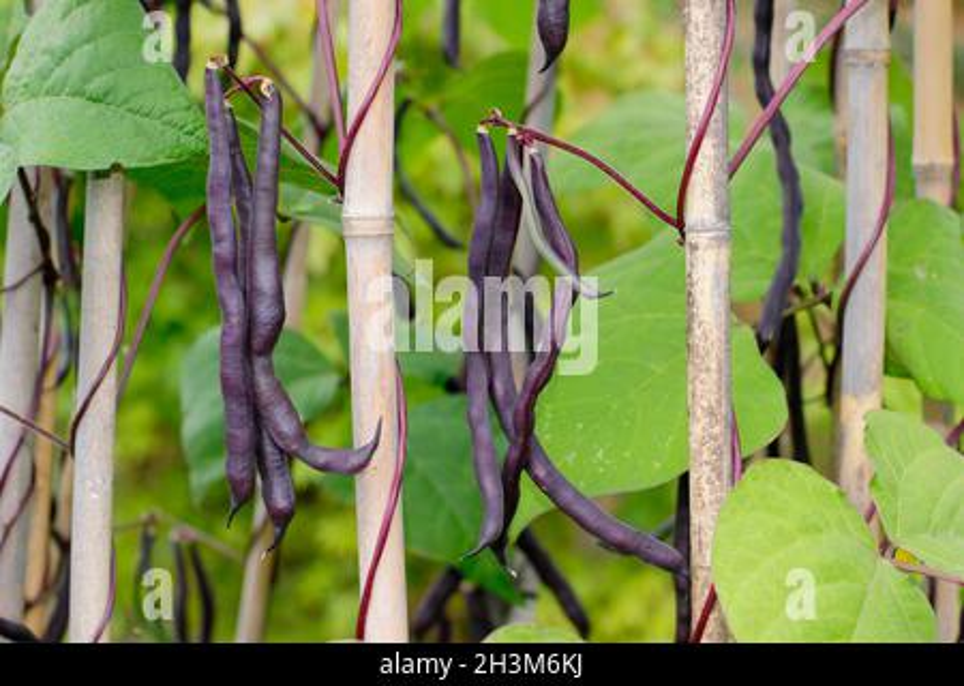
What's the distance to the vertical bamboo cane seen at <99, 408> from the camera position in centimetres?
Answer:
83.1 cm
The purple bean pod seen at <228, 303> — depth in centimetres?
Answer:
74.3 cm
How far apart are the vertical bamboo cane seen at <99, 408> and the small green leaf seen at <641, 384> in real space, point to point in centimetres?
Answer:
20.3 cm
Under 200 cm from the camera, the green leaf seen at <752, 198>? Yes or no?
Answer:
yes
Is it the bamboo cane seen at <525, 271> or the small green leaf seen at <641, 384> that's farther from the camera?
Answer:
the bamboo cane
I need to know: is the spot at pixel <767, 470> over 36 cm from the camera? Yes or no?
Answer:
yes
